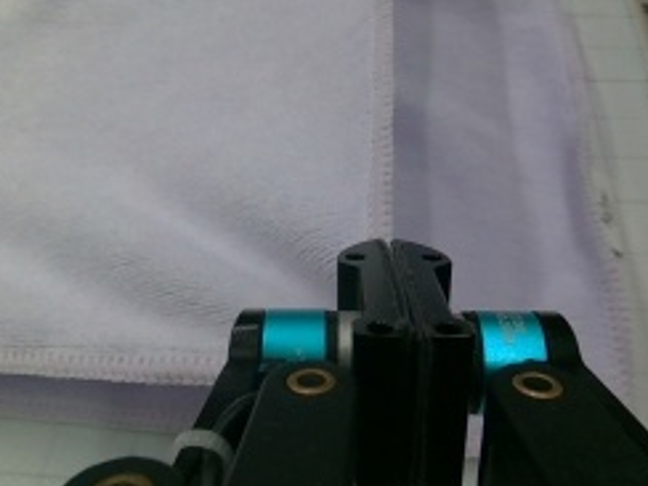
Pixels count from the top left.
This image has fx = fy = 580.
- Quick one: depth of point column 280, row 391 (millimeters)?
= 71
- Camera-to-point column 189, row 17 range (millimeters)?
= 247
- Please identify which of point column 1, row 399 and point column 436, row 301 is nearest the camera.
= point column 436, row 301
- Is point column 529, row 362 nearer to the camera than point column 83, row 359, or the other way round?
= point column 529, row 362
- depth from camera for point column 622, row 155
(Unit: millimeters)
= 199
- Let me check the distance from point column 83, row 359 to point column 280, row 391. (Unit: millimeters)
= 100
